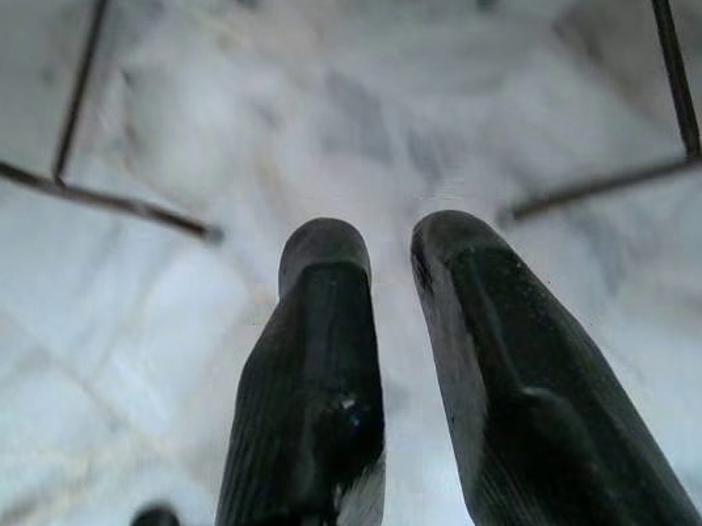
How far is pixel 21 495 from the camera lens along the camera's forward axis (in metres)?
0.705

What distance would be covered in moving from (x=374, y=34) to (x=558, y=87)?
1.051 ft

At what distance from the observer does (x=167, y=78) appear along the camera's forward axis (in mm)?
917

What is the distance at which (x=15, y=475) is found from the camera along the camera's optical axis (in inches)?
28.15

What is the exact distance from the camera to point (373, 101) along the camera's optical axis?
2.846 feet

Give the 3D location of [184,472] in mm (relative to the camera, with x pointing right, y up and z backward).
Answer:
(-223, -279, -693)

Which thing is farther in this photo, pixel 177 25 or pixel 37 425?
pixel 177 25

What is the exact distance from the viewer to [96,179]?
0.869 metres

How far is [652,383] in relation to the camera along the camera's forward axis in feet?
2.273

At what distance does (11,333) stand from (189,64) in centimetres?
53.6

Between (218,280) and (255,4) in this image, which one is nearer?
(218,280)

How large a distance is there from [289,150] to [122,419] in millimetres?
476

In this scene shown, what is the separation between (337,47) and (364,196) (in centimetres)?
28.4

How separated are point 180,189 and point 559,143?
613 mm

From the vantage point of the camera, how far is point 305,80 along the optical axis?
0.888m

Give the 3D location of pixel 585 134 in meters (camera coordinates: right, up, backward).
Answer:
(0.372, 0.205, -0.838)

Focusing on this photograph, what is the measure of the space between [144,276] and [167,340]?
113 mm

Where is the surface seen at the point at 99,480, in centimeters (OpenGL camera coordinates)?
(-34.2, -29.5, -70.1)

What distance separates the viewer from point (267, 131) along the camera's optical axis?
86.5 cm

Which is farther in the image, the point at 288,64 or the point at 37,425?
the point at 288,64

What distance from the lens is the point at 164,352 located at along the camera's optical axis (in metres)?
0.755
